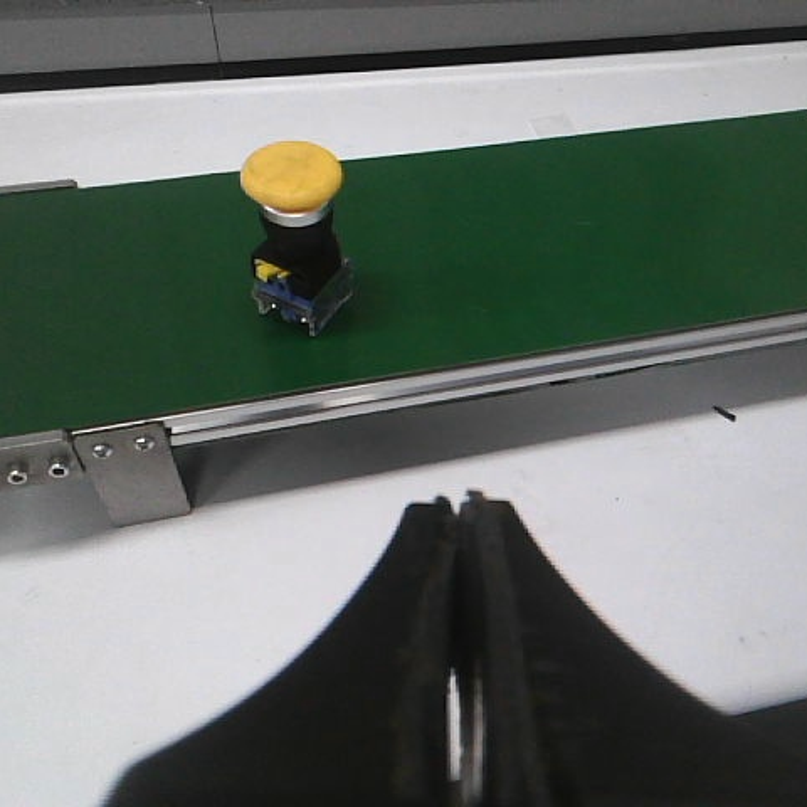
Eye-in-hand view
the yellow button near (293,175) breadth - 4 cm.
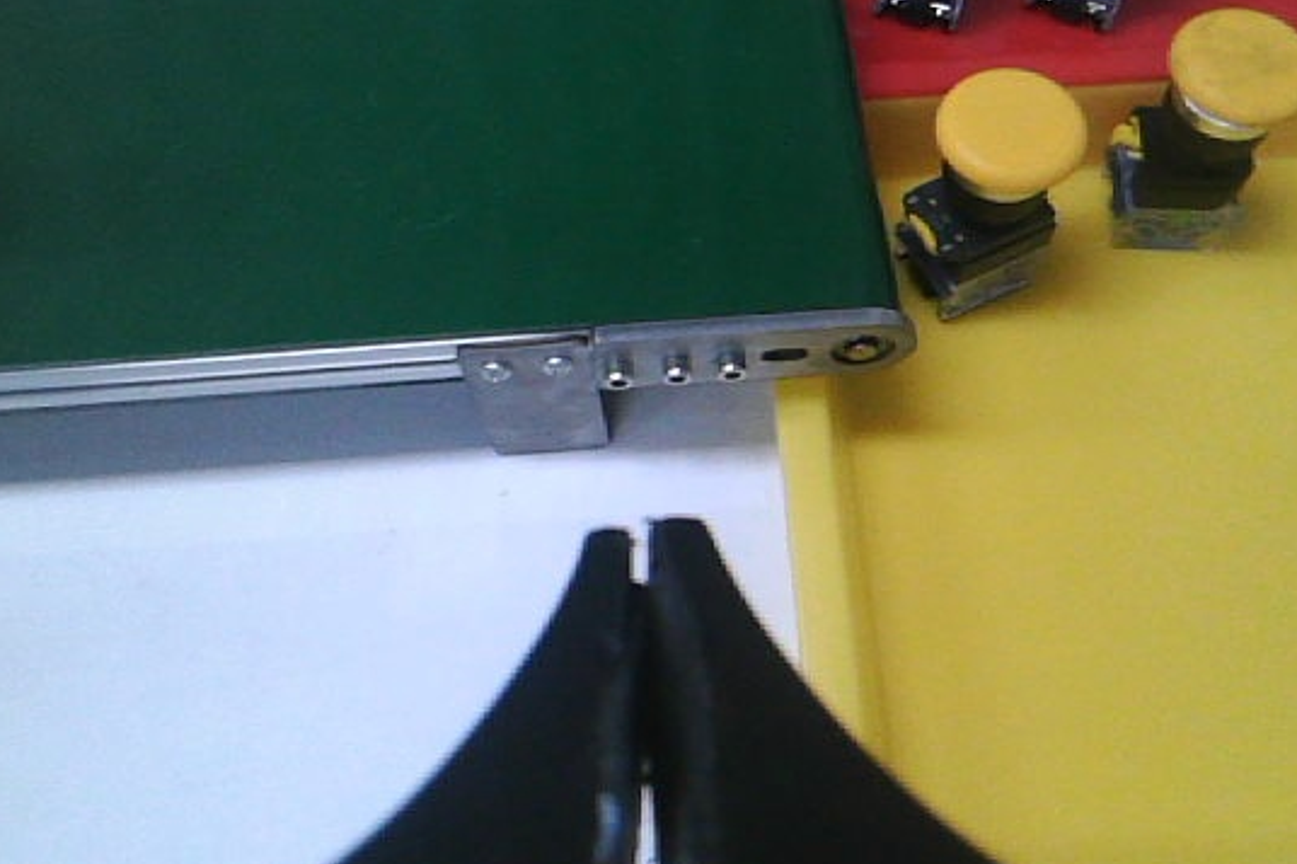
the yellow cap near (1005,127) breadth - 4 cm.
